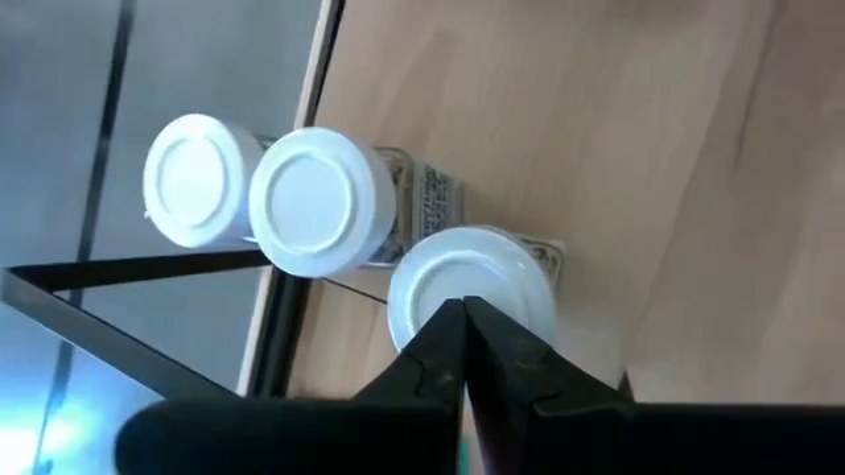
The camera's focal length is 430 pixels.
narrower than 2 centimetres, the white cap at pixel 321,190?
no

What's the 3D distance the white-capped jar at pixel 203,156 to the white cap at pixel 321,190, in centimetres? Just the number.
4.4

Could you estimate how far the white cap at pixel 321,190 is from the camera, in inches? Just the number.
4.8

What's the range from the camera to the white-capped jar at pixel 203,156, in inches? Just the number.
5.3

